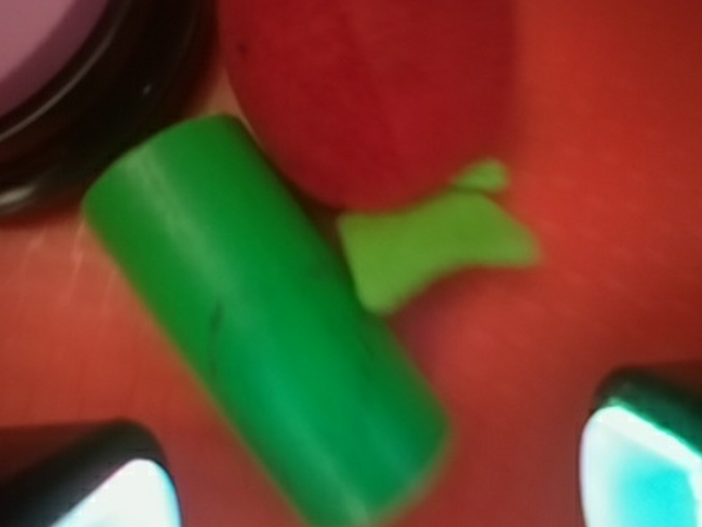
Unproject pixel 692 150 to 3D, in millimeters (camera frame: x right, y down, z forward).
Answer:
(70, -23, 106)

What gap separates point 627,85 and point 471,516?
0.295 feet

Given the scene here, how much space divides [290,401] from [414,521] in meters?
0.042

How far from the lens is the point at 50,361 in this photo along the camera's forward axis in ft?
0.318

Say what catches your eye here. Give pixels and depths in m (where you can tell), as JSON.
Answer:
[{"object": "green cylinder", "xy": [275, 324], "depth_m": 0.075}, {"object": "dark red ball", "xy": [366, 24]}]

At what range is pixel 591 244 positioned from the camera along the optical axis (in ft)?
0.341

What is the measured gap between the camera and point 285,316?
7.6 cm

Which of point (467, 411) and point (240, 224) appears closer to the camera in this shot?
point (240, 224)

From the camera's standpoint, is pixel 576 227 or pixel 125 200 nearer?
pixel 125 200

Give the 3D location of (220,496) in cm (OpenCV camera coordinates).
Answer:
(-2.3, 4.1, 9.7)

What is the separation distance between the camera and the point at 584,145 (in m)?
0.105

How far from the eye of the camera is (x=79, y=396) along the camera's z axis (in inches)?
3.82

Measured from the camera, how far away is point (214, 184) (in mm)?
78

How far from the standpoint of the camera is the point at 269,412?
0.076 meters

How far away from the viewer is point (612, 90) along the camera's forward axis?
0.348 feet

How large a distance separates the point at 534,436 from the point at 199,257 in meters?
0.069
